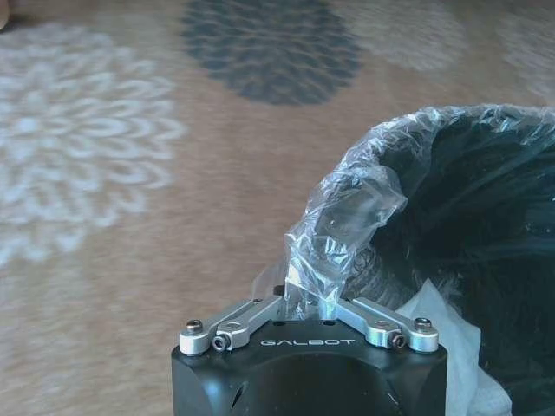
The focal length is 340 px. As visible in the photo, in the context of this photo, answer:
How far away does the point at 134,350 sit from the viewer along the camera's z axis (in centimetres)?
41.8

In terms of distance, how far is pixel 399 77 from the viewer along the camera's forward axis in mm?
728

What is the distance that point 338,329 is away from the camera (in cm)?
13.9

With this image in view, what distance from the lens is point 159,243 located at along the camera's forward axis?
0.478 metres

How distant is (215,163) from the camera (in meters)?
0.551

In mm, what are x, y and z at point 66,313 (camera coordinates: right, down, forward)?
(-263, 124, 419)

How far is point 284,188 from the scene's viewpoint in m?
0.557

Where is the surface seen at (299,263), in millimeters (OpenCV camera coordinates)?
(10, 24, 163)

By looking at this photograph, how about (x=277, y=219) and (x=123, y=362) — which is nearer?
(x=123, y=362)

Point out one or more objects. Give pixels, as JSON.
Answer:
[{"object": "clear liner", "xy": [347, 208]}]

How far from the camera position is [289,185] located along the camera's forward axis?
0.561 meters

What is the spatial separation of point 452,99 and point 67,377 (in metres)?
0.832

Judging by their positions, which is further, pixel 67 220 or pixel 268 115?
pixel 268 115

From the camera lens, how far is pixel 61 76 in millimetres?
561

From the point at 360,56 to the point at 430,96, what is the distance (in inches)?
6.78

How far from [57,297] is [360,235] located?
0.419 m

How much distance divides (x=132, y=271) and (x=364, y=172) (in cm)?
38.3

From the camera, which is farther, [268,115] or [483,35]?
[483,35]
